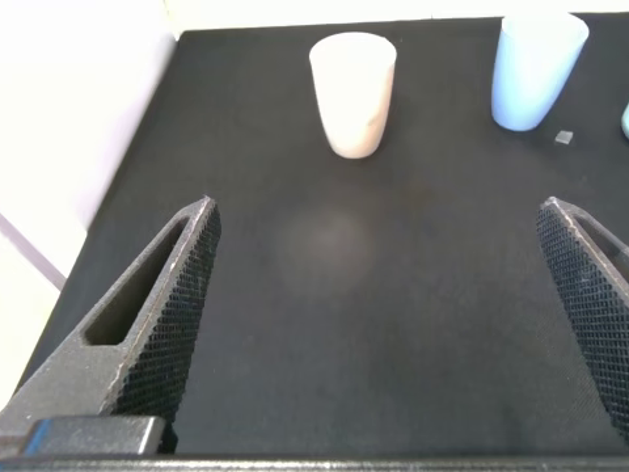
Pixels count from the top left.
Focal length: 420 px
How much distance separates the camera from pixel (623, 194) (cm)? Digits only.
44.6
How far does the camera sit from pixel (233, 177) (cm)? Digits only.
48.6
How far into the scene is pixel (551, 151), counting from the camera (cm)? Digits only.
47.5
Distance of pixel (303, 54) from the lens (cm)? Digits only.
62.8
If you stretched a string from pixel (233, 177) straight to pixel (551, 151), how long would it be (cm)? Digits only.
36.8
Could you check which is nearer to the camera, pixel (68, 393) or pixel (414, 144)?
pixel (68, 393)
